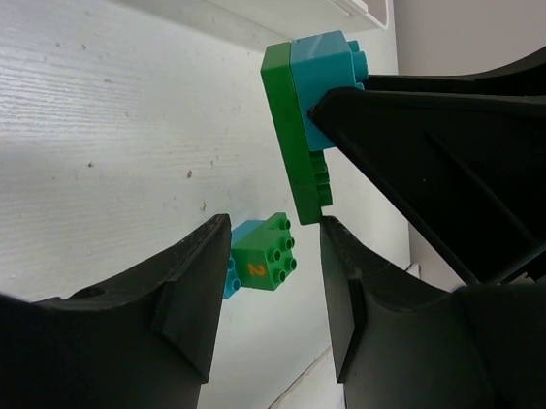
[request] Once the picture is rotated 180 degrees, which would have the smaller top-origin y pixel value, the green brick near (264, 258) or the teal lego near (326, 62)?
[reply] the green brick
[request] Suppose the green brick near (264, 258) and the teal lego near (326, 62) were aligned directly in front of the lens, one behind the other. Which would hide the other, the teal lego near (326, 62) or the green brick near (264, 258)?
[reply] the teal lego
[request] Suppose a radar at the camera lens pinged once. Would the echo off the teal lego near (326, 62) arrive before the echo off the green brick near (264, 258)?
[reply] yes
